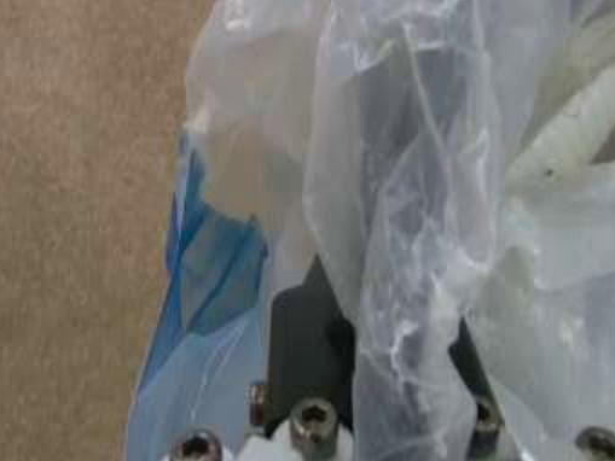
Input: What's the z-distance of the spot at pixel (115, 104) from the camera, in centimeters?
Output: Somewhere near 50.1 centimeters.
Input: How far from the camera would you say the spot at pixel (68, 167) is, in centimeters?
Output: About 46.2 centimeters from the camera.
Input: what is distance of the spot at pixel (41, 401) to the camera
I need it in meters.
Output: That's 0.385 meters.
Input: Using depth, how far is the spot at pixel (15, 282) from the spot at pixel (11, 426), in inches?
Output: Straight line: 3.1 inches.
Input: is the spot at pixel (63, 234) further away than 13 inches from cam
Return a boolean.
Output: true
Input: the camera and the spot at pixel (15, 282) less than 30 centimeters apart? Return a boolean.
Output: false
